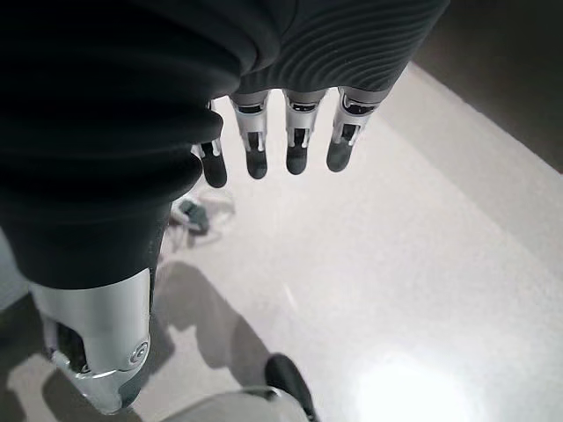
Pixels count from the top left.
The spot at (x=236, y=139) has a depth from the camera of 733 mm.
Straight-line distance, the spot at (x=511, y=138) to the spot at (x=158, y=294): 846 mm.
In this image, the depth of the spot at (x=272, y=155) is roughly 691 mm.
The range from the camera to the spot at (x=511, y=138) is 565 mm.
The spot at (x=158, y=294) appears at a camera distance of 646 mm.
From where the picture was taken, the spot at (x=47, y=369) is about 632 mm away.
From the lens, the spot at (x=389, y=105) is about 658 mm away.
